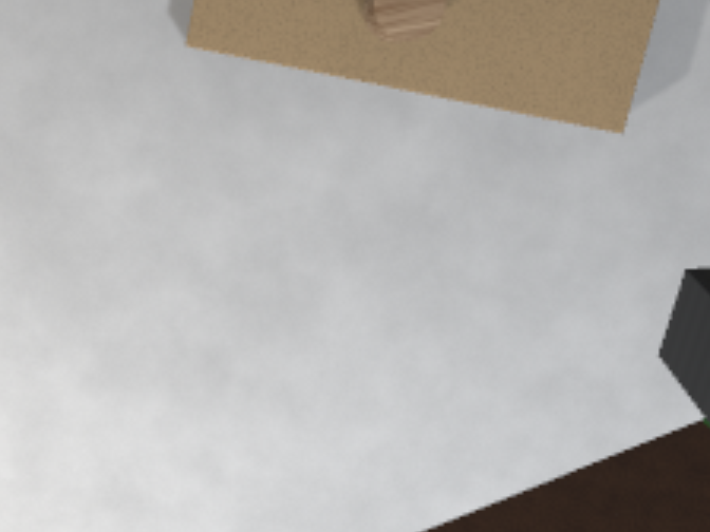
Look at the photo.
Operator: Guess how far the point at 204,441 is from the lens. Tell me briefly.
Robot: Estimated at 47.5 cm.
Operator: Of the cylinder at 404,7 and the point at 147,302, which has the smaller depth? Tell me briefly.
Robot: That would be the cylinder at 404,7.
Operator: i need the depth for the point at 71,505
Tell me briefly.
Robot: It's roughly 47.4 cm from the lens.
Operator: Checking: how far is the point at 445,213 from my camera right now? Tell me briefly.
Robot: Roughly 45.7 cm from the viewpoint.
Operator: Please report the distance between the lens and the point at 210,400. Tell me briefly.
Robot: 46.8 cm.
